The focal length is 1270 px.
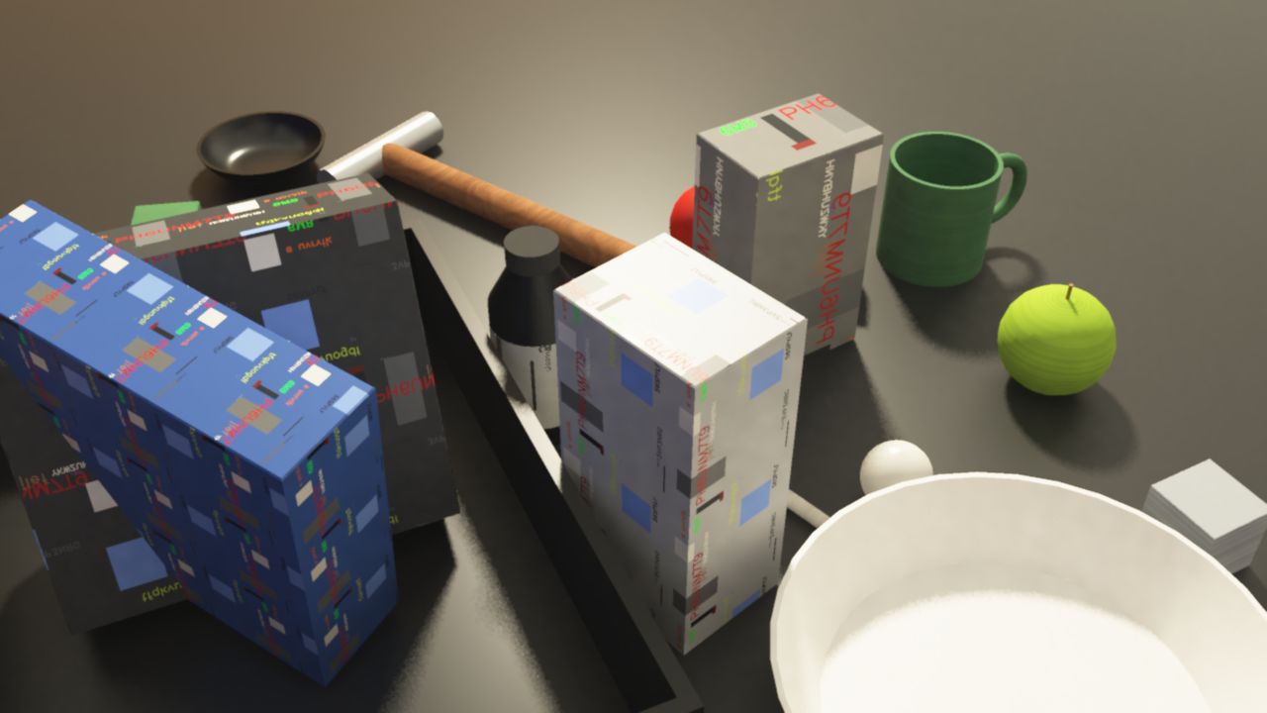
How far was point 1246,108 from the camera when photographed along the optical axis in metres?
1.072

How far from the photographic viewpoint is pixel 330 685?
61.8 centimetres

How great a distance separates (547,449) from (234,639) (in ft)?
0.605

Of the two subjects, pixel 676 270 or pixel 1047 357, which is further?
pixel 1047 357

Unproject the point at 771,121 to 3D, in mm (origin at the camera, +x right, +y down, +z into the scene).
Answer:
(81, -138, 745)

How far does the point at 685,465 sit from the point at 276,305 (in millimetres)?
211

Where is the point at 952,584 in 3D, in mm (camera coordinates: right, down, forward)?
(167, 120, 666)

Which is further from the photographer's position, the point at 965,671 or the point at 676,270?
the point at 965,671

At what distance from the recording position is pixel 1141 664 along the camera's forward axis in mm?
627

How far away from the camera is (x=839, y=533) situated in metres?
0.647

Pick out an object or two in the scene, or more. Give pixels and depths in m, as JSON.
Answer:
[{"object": "box", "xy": [208, 439], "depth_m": 0.501}, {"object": "block", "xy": [1211, 513], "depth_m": 0.653}]

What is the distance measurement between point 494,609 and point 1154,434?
1.337 ft

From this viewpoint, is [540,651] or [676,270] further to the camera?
[540,651]

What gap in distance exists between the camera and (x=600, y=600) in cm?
60.4

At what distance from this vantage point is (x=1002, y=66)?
113.0cm

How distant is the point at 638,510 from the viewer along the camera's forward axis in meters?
0.604

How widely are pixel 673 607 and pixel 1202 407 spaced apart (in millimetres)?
377

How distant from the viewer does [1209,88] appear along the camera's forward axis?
1.099 m
